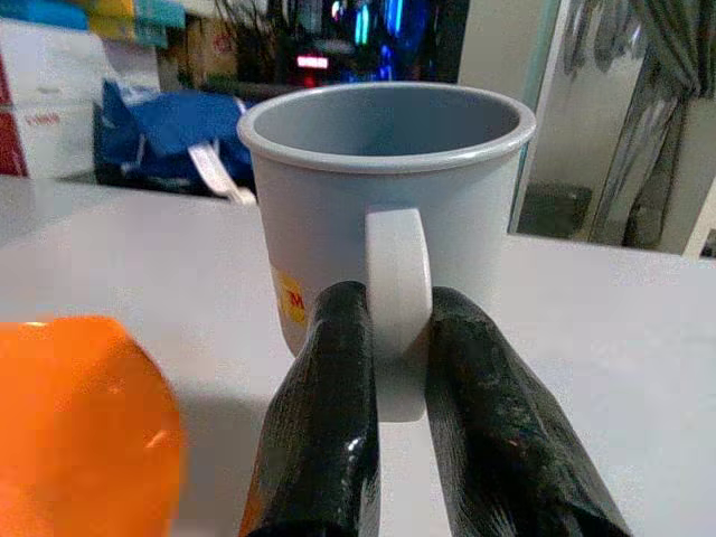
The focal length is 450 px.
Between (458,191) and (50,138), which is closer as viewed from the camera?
(458,191)

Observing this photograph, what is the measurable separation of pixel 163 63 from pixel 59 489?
2.896 feet

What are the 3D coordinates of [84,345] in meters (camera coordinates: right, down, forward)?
(-0.124, 0.038, 0.205)

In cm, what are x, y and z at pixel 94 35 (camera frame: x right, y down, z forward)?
(-41.3, -35.8, 71.0)

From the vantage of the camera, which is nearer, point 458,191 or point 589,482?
point 589,482

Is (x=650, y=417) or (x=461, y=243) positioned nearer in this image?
(x=461, y=243)

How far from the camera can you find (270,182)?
4.89 inches

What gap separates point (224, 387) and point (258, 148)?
0.582ft

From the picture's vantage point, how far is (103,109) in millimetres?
696

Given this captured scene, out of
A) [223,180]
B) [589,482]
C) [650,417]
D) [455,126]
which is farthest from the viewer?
[223,180]

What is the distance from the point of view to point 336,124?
17.0cm

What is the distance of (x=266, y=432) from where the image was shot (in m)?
0.063

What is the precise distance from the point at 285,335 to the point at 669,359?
0.953 feet

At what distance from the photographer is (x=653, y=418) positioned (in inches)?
10.09

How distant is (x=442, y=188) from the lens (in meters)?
0.103

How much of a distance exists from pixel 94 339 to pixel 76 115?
0.630 meters

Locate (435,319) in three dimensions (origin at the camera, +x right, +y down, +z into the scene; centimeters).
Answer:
(1.4, 1.0, 8.0)

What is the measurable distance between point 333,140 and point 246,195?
45.1 centimetres

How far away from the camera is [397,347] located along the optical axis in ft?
0.269

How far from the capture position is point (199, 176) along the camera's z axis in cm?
64.5

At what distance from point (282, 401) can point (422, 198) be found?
5.7cm

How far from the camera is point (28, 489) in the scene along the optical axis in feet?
0.593

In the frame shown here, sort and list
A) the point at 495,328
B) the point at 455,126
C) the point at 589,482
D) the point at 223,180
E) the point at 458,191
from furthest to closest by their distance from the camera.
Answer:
the point at 223,180 > the point at 455,126 > the point at 458,191 > the point at 495,328 > the point at 589,482
